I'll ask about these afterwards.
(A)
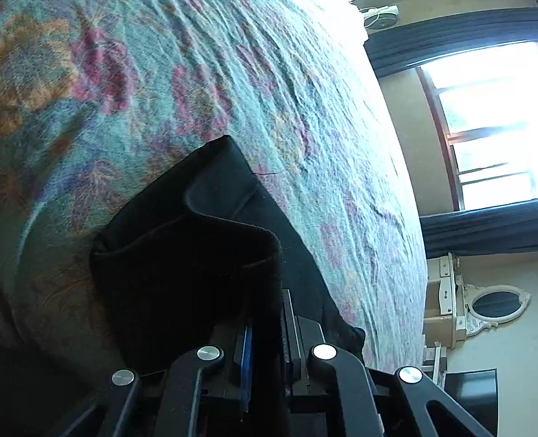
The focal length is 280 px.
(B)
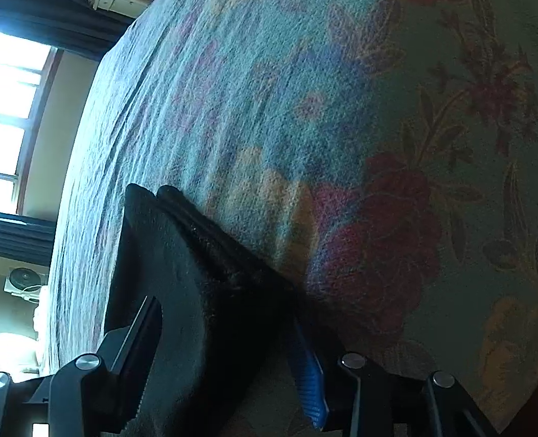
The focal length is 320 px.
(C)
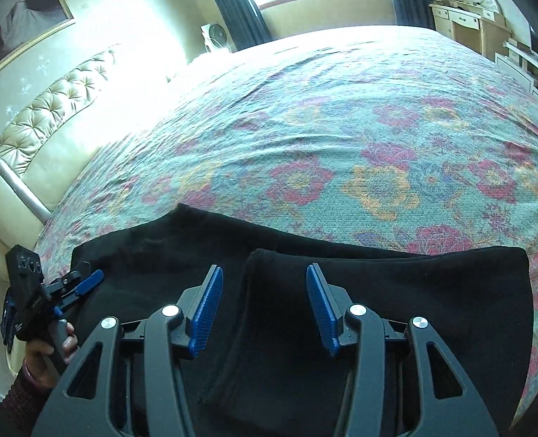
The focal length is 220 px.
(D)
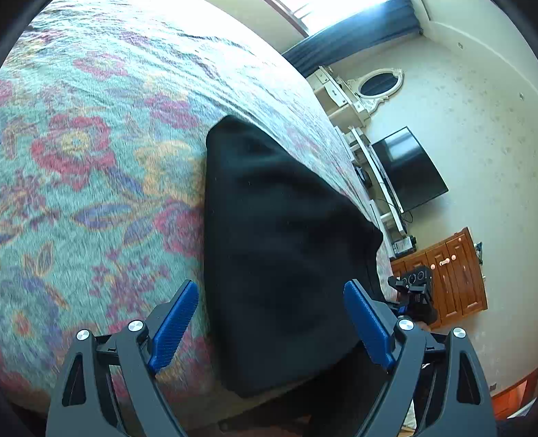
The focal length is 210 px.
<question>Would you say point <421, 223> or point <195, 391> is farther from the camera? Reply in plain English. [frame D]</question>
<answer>Of the pair point <421, 223> and point <195, 391>, the one farther out is point <421, 223>.</answer>
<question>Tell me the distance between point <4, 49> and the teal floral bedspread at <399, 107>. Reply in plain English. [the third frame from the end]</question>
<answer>Measured point to point, point <4, 49> and the teal floral bedspread at <399, 107> are 12.2 feet apart.</answer>
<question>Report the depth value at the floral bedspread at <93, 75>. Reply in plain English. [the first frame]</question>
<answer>The picture puts the floral bedspread at <93, 75> at a depth of 0.4 feet.</answer>
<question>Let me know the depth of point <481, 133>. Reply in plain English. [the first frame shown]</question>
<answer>The range from the camera to point <481, 133> is 8.2 feet.</answer>
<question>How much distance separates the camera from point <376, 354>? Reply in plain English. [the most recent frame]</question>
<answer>The depth at point <376, 354> is 0.2 feet.</answer>
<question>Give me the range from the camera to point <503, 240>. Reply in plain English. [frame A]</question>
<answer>The picture puts point <503, 240> at a depth of 8.5 feet.</answer>
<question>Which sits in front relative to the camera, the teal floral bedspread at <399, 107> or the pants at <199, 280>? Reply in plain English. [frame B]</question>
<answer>Comparing the teal floral bedspread at <399, 107> and the pants at <199, 280>, the smaller distance from the camera belongs to the teal floral bedspread.</answer>
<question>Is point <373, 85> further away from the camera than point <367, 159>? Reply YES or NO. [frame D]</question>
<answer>YES</answer>
